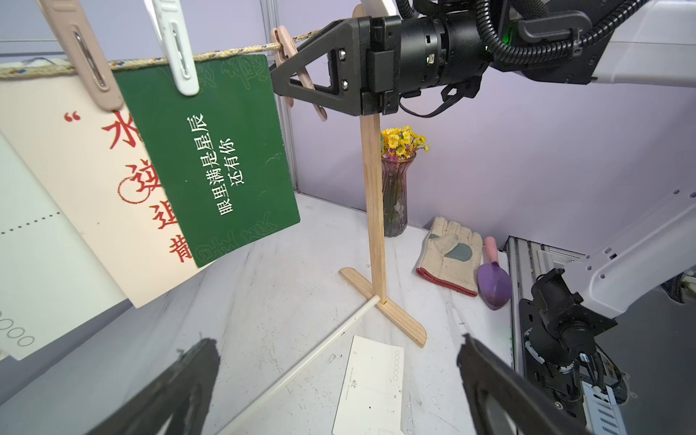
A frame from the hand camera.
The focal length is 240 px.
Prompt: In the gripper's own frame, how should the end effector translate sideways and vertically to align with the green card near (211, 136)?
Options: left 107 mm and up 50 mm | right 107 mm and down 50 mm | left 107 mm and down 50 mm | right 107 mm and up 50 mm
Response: left 107 mm and up 50 mm

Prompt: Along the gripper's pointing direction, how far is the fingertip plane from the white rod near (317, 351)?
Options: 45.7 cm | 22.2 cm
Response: 22.2 cm

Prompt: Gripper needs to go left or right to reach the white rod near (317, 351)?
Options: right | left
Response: left

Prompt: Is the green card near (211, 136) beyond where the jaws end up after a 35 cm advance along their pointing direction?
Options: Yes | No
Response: No

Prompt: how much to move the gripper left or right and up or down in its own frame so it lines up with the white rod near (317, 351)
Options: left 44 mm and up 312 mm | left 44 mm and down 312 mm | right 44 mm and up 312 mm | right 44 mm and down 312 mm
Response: left 44 mm and down 312 mm

